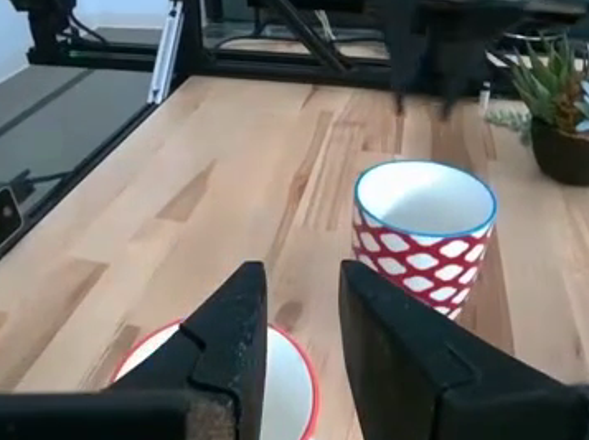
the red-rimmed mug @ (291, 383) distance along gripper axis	8.1 cm
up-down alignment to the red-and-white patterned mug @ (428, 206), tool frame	7.5 cm down
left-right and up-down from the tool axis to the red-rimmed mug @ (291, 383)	0.4 cm right, 9.3 cm down
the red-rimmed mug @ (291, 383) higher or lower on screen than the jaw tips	lower
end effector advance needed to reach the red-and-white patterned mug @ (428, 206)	22.9 cm
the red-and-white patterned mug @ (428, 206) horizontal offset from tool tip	10.1 cm right
